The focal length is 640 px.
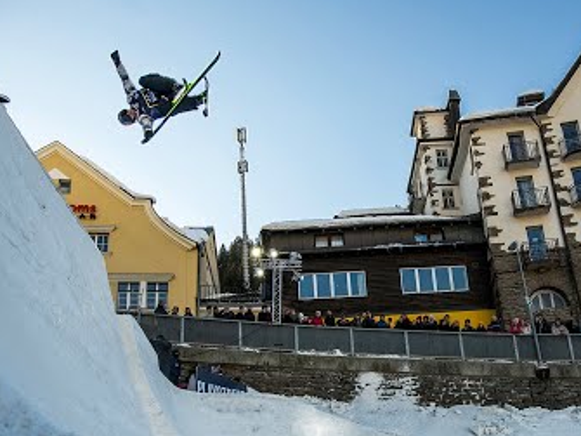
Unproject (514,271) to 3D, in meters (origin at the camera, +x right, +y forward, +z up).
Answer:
(11.79, 33.74, -2.86)

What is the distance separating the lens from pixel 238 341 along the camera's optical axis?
70.6ft

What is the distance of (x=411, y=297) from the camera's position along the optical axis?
112 ft

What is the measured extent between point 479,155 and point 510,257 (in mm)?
7127

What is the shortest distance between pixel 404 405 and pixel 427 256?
15607mm

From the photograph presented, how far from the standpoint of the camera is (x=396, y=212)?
47341 mm

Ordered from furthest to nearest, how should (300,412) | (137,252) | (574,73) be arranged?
(574,73), (137,252), (300,412)

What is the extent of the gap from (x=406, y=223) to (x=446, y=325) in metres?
12.0

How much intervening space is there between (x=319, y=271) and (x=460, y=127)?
1330 centimetres

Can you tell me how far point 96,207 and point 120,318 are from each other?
18.4m

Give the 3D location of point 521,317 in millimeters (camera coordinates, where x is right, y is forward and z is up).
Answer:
(11679, 32333, -5027)

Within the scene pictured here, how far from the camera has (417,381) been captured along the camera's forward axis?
70.4 feet

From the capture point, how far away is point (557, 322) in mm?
31862

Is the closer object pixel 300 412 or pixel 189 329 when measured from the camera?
pixel 300 412

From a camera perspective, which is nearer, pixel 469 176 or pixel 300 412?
pixel 300 412

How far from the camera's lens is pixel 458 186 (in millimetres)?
45590

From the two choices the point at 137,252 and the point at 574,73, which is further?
the point at 574,73

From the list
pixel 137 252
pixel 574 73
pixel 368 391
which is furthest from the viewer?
pixel 574 73

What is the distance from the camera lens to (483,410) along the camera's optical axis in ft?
67.4

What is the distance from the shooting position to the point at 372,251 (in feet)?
115

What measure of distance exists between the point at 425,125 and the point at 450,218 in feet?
56.3

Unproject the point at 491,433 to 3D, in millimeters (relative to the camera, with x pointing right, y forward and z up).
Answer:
(6000, 18893, -6425)

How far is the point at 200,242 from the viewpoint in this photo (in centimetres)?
3286
